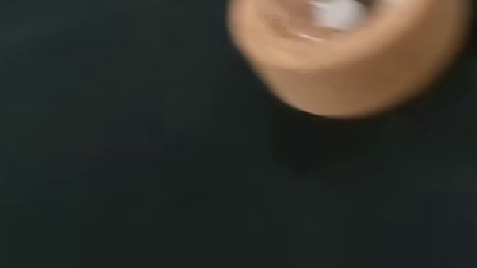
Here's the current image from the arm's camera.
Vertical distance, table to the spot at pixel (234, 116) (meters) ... 0.000
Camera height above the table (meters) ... 0.219
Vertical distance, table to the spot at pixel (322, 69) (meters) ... 0.027
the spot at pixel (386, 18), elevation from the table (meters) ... 0.029
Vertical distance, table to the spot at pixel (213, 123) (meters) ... 0.000
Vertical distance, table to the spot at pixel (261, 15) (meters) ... 0.032
